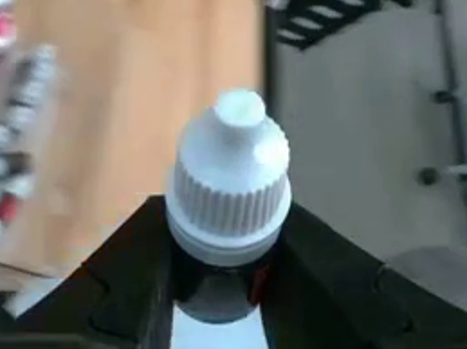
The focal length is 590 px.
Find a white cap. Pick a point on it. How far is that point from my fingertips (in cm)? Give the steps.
Where the fingertips would meet: at (220, 221), depth ≈ 11.0 cm
White cap: at (229, 195), depth ≈ 8.1 cm
Forward = object depth − fingertip depth = 8.1 − 11.0 = -2.9 cm
Right of the fingertips ≈ -0.1 cm
Down from the fingertips ≈ -0.9 cm
Straight-line distance = √(forward² + right² + down²) = √((-2.9)² + (-0.1)² + (-0.9)²) = 3.0 cm
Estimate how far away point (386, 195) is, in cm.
199.3
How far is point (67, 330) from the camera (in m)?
0.060
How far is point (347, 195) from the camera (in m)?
1.892
